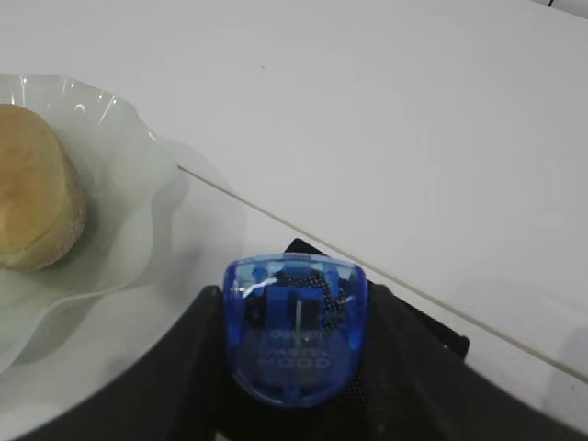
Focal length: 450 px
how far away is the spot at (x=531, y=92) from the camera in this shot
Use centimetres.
47.8cm
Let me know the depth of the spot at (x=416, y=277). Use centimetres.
30.7cm
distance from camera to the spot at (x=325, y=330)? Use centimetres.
11.0cm
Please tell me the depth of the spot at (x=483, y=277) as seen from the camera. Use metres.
0.311m
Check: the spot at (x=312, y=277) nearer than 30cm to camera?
yes
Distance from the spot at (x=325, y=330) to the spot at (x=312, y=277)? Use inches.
0.5in
